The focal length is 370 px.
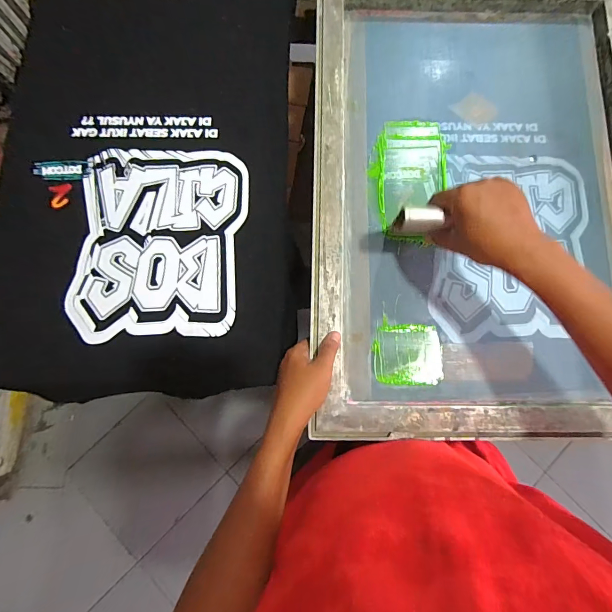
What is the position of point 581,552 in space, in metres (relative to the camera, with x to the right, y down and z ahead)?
(0.177, 0.157, 0.227)

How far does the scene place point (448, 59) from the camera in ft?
1.782

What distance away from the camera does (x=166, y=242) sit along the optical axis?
0.529 metres

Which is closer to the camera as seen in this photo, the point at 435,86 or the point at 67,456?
the point at 435,86

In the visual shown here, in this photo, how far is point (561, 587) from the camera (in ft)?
0.668

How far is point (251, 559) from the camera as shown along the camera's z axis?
0.367 m

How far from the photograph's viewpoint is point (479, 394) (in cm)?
46.5

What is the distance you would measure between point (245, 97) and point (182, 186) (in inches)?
6.35

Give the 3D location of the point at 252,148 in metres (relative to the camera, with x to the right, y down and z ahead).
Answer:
(-0.073, -0.230, 0.535)

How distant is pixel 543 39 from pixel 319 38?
354mm

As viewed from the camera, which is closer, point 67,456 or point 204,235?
point 204,235

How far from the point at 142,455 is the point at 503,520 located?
1.422 m

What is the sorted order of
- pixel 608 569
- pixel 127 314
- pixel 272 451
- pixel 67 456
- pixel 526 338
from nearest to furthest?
1. pixel 608 569
2. pixel 272 451
3. pixel 526 338
4. pixel 127 314
5. pixel 67 456

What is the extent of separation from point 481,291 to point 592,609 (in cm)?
35.8

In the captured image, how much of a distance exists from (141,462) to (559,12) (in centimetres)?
168.4

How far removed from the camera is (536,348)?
1.516 feet

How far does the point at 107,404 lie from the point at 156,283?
1.069 m

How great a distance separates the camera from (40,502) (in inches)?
56.77

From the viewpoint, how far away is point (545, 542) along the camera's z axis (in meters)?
0.238

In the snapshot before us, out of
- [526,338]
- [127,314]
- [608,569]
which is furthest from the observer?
[127,314]

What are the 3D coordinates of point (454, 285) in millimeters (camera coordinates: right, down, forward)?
(206, -29, 488)

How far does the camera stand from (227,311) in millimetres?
509

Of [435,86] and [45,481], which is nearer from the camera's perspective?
[435,86]
